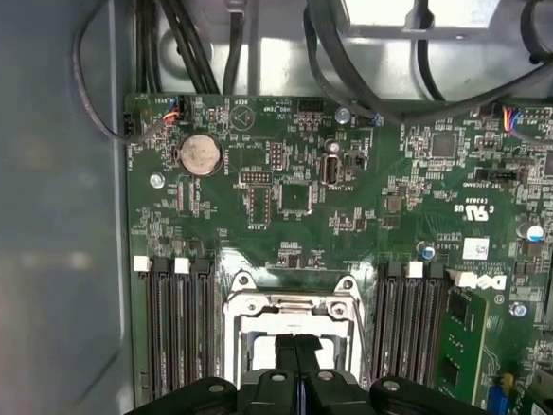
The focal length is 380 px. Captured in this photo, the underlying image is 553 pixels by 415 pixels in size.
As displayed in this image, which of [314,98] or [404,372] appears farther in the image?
[404,372]

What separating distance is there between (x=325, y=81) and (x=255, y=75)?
6.9 cm

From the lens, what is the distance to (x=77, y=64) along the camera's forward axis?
0.147m

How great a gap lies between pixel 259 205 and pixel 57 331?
10.6cm

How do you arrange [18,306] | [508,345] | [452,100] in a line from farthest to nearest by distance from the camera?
[508,345] > [452,100] > [18,306]

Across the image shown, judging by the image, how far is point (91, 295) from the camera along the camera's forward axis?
0.556ft

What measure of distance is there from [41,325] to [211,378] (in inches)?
2.78

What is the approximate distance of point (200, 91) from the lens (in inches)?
7.77

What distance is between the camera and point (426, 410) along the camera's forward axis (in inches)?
3.74

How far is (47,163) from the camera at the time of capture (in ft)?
0.442

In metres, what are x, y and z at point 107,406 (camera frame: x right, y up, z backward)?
(-0.086, -0.102, -0.189)

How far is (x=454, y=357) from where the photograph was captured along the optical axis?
0.188 meters

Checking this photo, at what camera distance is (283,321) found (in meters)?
0.200

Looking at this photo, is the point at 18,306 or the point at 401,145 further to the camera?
the point at 401,145

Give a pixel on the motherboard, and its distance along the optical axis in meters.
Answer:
(284,193), 0.196 meters

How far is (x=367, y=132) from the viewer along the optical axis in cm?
19.0

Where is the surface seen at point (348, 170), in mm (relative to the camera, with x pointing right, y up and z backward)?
(37, 19, -193)

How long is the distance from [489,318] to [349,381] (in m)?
0.134
